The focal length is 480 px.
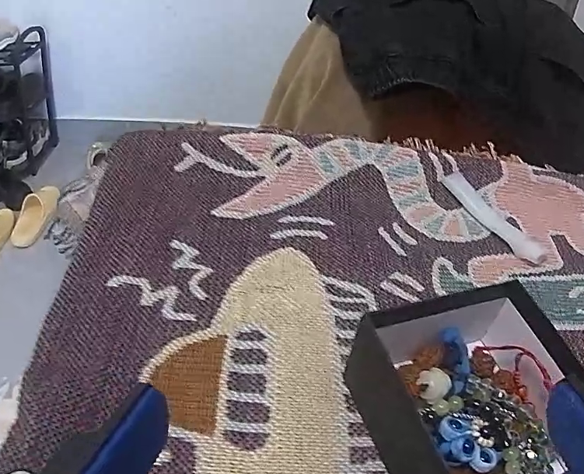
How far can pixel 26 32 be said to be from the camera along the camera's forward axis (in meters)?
1.367

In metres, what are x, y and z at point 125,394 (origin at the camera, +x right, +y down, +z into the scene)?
(-0.095, 0.086, 0.245)

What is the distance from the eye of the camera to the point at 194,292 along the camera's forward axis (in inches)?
12.13

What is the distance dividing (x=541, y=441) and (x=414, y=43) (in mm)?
477

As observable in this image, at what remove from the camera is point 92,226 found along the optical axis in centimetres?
33.2

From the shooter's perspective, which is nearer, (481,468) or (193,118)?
(481,468)

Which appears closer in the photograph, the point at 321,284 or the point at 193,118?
the point at 321,284

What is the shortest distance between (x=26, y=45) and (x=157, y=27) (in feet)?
1.575

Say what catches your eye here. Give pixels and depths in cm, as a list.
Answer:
- black jewelry box (464,413): 21.9 cm

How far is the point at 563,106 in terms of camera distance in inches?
22.94

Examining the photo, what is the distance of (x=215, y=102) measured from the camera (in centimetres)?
173.6

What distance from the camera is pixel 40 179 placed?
157.3 cm

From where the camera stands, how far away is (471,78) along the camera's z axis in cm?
58.7

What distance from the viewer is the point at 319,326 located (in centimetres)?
29.7

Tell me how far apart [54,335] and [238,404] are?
0.385 feet

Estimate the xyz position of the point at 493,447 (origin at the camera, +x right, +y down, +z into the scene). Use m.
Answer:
(0.098, 0.107, 0.208)

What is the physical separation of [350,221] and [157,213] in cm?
15.3

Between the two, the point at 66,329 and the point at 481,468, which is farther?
the point at 66,329
